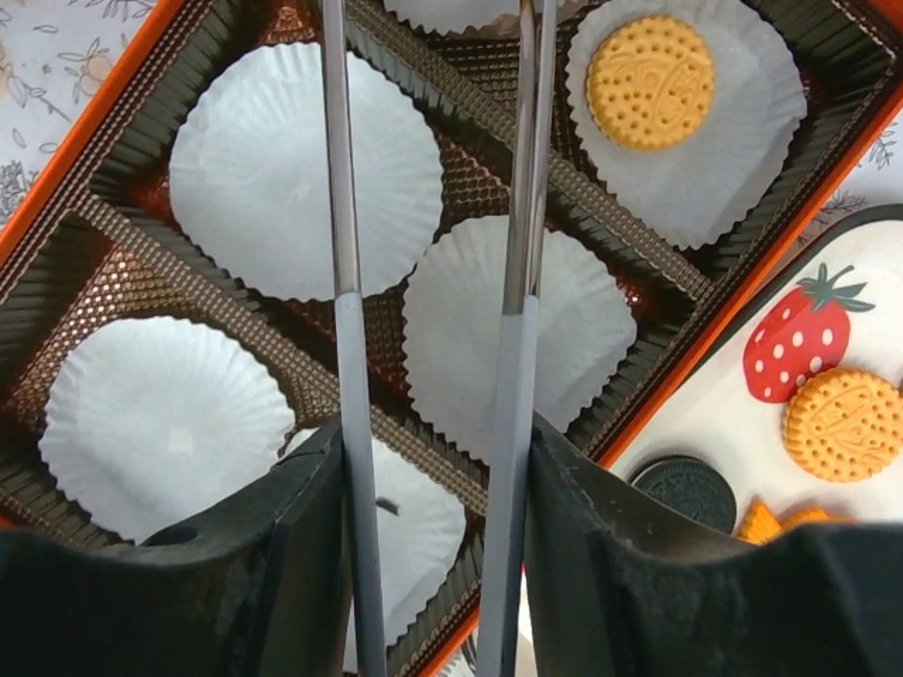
If the goal is to get the strawberry-print tray at [892, 296] farther from the photo's vertical midline, should I tap its right or left side?
A. left
B. right
Answer: A
If the gripper and the round cookie at [847, 409] were listed in the camera's left-to-right order, would the round cookie at [847, 409] come last?
A. yes
B. no
Answer: A
